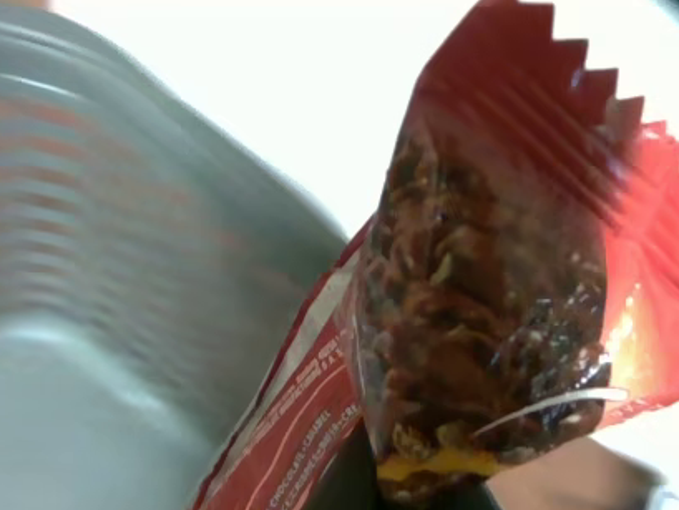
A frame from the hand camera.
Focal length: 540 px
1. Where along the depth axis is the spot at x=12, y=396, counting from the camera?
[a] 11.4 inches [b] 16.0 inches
[b] 16.0 inches
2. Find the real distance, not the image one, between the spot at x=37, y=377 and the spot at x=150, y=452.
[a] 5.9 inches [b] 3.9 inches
[b] 3.9 inches
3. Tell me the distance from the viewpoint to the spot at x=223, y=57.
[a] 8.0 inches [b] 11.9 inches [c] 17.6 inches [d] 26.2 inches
[c] 17.6 inches
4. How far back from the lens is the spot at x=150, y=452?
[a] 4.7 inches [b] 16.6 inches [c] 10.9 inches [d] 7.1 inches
[b] 16.6 inches
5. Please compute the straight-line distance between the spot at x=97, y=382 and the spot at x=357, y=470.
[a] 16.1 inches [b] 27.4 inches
[a] 16.1 inches
